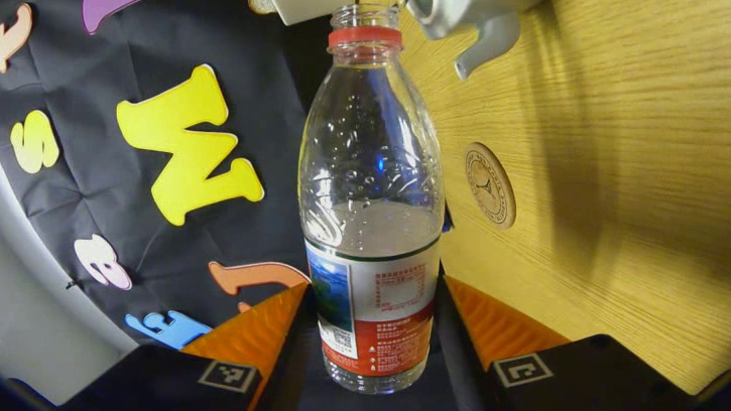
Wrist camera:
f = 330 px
How far away from the viewer does the surface at (158,67) sit? Answer: Around 21.7 inches
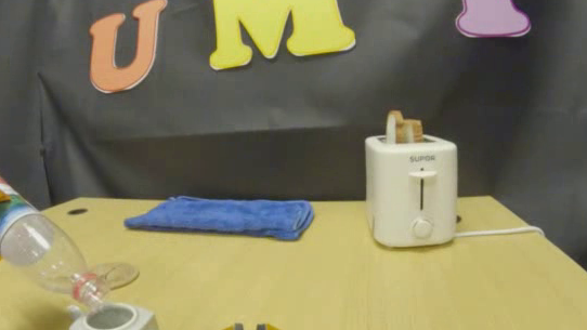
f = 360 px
How far away from the viewer does the surface at (443,321) sit? Answer: Around 11.1 inches
